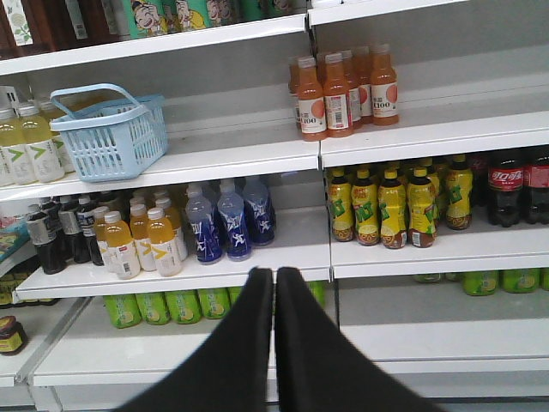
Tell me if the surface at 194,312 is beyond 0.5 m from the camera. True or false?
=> true
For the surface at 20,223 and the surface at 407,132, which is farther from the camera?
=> surface at 20,223
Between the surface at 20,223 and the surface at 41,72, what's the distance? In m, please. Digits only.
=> 0.49
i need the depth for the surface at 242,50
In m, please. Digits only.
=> 1.22
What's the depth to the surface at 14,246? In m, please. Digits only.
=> 1.27
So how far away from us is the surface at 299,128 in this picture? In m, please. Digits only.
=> 1.18
